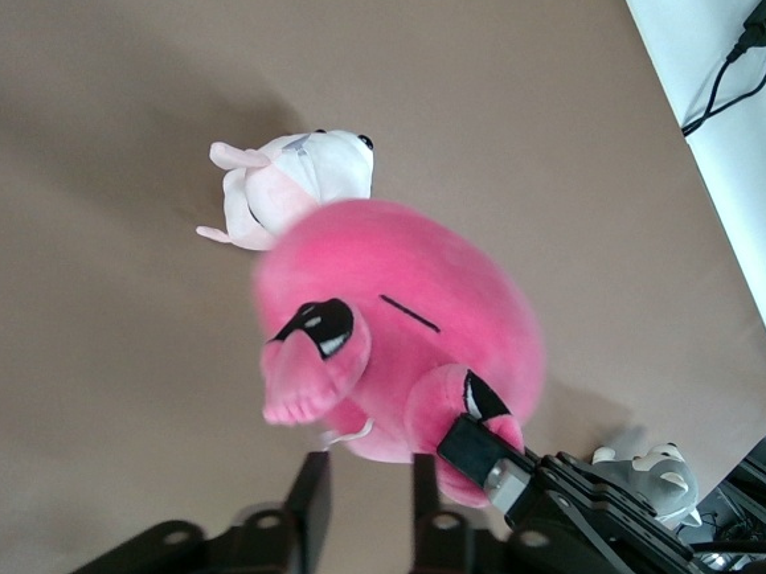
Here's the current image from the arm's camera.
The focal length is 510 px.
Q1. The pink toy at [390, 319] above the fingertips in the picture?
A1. Yes.

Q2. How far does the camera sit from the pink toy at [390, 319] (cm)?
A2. 33 centimeters from the camera.

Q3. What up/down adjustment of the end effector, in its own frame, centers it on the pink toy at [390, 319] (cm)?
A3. That's 4 centimeters up, gripper frame.

